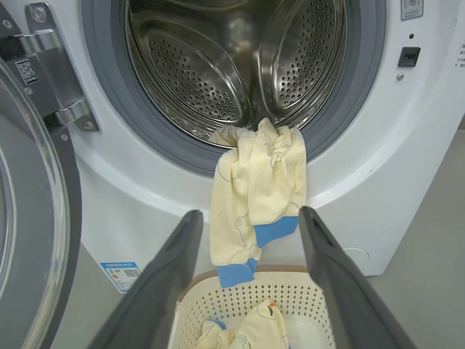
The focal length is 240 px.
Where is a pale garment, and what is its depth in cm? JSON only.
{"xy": [259, 192], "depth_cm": 34.5}
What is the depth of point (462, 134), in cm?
109.4
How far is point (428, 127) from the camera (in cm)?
31.1
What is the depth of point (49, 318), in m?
0.15
